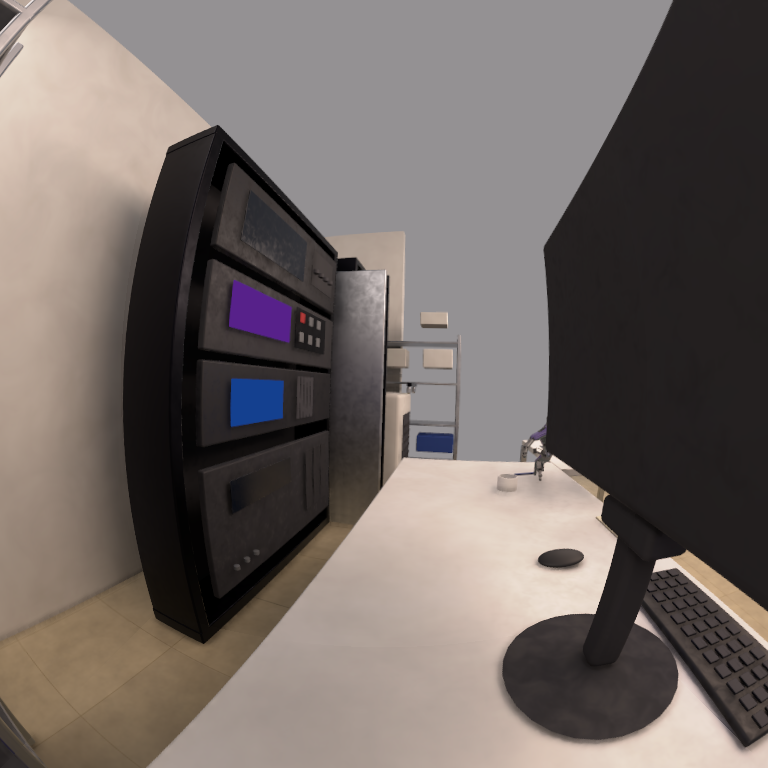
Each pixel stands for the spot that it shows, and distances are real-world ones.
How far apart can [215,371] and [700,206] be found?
1.477 m

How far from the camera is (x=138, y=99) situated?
1113 mm

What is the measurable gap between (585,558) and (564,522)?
0.953 feet

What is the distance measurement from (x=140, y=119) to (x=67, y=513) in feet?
7.481

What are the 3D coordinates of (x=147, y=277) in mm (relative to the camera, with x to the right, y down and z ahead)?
(-986, -444, 1107)

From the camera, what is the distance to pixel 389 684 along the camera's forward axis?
1.264 feet

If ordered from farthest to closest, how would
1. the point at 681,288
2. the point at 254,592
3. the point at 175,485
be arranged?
the point at 254,592 → the point at 175,485 → the point at 681,288

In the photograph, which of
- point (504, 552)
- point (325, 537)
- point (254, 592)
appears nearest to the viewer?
point (504, 552)

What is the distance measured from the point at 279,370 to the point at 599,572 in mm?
1730

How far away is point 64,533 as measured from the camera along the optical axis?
3.316ft

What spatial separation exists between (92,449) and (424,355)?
121.83 inches

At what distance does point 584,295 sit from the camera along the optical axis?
532 mm

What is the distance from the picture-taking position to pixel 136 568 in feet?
4.752

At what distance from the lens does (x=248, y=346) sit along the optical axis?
59.07 inches

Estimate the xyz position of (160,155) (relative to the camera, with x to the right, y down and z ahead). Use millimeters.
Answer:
(-1444, -1476, 1465)

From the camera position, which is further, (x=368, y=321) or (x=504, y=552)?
(x=368, y=321)

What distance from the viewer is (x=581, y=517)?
3.467ft

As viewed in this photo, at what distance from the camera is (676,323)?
0.260m

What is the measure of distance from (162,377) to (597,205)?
1379 millimetres

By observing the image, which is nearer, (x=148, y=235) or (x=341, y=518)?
(x=148, y=235)

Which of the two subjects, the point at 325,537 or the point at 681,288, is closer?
the point at 681,288

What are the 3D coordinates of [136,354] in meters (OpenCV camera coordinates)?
(-1.012, -0.121, 1.108)

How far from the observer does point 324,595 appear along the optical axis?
2.123 ft
